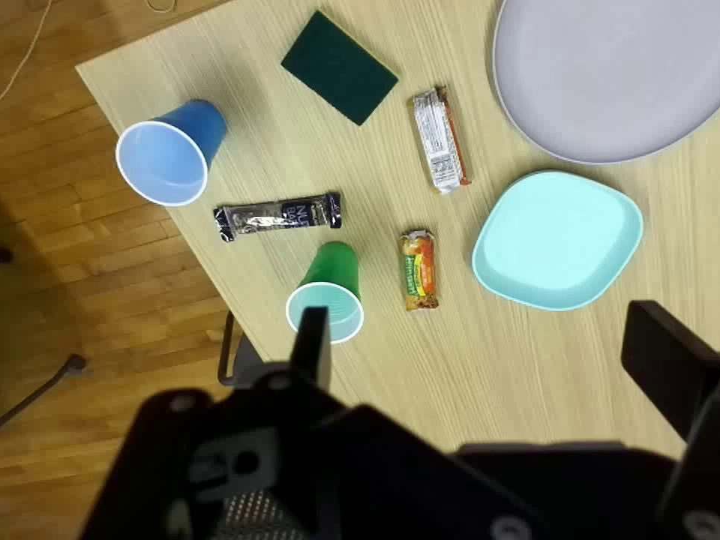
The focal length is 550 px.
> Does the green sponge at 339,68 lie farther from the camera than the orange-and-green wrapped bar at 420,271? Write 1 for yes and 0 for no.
0
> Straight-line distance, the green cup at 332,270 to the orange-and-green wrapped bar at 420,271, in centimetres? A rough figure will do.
~12 cm.
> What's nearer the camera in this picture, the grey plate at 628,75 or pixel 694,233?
The grey plate at 628,75.
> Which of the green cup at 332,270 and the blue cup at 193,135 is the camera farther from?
The green cup.
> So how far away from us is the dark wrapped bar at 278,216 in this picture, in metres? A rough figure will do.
~0.69 m.
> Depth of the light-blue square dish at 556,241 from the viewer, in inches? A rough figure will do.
~27 in.
